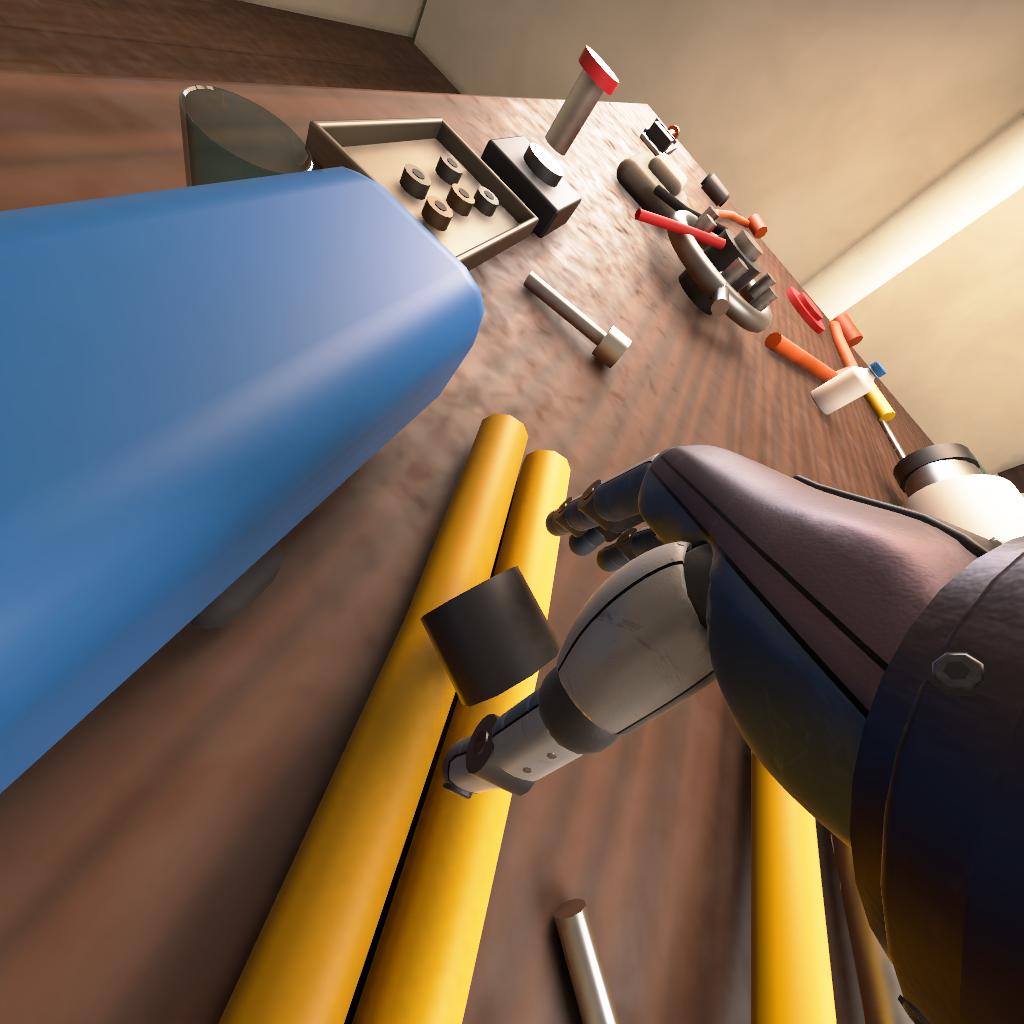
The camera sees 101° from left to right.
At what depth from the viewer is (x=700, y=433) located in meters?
0.543

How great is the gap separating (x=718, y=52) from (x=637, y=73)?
410mm

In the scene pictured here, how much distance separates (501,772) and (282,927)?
9.9 cm

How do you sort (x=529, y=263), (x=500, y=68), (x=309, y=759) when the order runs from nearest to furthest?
(x=309, y=759) < (x=529, y=263) < (x=500, y=68)

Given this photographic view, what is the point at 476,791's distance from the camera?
0.112 m

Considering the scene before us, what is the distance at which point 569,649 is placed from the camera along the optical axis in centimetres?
8.5

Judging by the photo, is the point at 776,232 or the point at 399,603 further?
the point at 776,232

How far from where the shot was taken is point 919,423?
2.237 meters

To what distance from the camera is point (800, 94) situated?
2187 mm

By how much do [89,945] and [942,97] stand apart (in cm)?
359.5

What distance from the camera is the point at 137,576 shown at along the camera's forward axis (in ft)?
0.297

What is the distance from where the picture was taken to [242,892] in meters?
0.147

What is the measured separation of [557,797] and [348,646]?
0.137 meters

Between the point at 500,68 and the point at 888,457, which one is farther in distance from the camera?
the point at 500,68

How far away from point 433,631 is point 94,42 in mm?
2151

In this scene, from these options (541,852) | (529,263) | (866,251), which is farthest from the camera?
(866,251)

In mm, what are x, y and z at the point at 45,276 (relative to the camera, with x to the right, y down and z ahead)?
(-106, -53, 96)

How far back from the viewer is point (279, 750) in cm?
16.9

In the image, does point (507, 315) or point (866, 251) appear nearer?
point (507, 315)

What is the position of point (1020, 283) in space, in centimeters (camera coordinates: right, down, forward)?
(214.0, -96.2, 177.8)

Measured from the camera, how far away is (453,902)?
0.491 ft

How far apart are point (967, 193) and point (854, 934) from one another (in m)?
2.963

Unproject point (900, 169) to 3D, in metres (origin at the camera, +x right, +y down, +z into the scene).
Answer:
(2.044, -1.802, 2.223)
